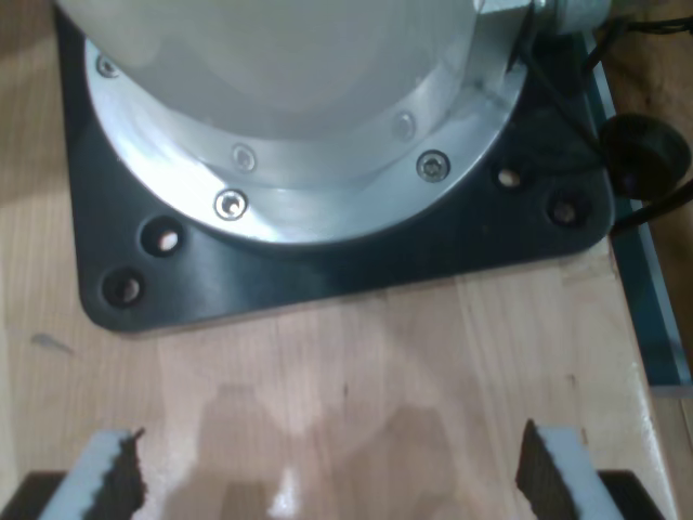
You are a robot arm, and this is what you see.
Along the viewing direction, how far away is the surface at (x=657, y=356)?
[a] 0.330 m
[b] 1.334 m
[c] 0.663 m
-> [c] 0.663 m
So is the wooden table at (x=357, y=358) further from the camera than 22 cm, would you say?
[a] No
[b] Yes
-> [a] No
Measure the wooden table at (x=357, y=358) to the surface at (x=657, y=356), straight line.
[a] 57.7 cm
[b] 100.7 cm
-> [a] 57.7 cm
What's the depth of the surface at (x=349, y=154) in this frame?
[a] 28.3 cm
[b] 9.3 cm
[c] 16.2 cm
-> [c] 16.2 cm
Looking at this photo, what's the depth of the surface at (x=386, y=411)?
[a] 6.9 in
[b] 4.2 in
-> [a] 6.9 in
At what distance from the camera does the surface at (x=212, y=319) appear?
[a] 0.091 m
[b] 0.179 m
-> [b] 0.179 m
